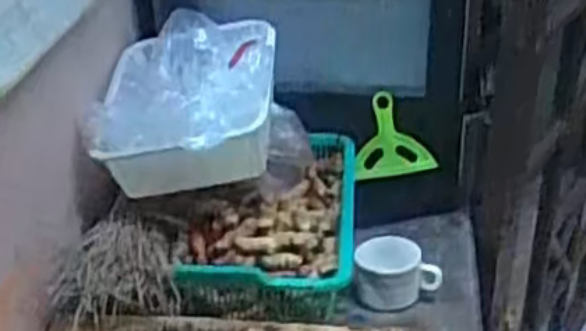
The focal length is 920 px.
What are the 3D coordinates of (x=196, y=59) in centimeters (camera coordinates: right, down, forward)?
(-13.8, -15.1, 133.3)

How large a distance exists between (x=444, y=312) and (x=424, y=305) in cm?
2.8

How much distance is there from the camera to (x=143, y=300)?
1033 mm

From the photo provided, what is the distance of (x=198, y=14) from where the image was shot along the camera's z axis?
4.531 feet

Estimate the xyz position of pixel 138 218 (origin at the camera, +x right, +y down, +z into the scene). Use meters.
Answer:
(-0.195, 0.067, 1.174)

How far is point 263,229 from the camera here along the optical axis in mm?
1159

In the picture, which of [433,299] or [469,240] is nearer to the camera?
[433,299]

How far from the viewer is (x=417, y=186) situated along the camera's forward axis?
141.8 cm

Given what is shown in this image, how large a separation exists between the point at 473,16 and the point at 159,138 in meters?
0.526

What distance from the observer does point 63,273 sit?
1.032m

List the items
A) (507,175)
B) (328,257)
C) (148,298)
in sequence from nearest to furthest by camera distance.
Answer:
1. (148,298)
2. (328,257)
3. (507,175)

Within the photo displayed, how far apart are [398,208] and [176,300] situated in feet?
1.416

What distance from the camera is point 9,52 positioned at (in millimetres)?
913

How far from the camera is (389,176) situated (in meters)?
1.417

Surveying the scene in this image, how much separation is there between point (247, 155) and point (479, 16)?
44.7 centimetres

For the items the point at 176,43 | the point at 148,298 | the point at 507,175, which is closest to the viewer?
the point at 148,298

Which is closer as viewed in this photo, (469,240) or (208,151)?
(208,151)

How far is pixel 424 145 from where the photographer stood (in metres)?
1.429

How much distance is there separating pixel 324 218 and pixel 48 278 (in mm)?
374

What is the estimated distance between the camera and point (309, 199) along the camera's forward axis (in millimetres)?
1265

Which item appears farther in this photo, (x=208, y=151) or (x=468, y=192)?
(x=468, y=192)

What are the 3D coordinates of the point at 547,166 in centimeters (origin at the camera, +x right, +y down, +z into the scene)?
(45.5, 0.2, 163.6)

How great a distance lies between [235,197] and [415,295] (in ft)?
0.876
